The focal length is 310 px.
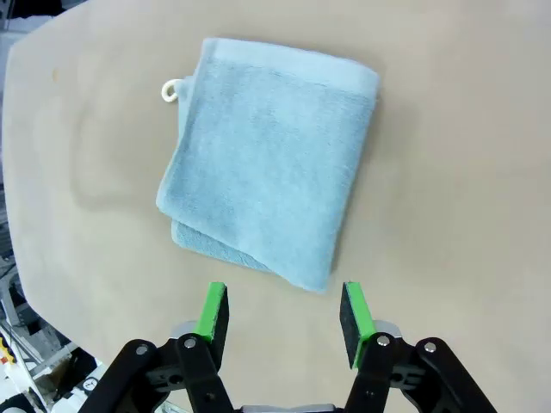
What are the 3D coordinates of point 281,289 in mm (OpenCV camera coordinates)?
(5, 72, 292)

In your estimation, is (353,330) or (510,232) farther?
(510,232)

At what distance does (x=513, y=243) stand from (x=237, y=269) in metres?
0.257

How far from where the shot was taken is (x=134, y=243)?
35.1 centimetres

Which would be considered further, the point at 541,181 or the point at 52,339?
the point at 52,339

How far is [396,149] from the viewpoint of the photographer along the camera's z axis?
8.89 inches

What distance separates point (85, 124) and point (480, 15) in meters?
0.443

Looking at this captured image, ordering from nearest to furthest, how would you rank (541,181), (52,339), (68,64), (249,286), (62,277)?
(541,181), (249,286), (68,64), (62,277), (52,339)

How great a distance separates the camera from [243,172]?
26.2 cm

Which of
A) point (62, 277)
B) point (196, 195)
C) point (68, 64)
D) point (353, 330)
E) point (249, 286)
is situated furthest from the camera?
point (62, 277)

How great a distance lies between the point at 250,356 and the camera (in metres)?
0.329

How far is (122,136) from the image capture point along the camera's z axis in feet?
1.047

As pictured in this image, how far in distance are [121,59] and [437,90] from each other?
1.065 feet

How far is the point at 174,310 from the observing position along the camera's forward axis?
0.353 meters

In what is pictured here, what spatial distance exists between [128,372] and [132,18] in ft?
1.168

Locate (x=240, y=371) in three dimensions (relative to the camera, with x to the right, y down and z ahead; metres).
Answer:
(-0.044, 0.190, 0.342)

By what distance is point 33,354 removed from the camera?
4.439ft

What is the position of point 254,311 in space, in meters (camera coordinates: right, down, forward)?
(-0.023, 0.100, 0.310)

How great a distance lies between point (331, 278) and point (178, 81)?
230 mm

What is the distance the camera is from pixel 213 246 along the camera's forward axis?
0.289 meters

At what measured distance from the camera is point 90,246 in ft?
1.273

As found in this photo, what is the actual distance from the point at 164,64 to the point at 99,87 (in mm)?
110
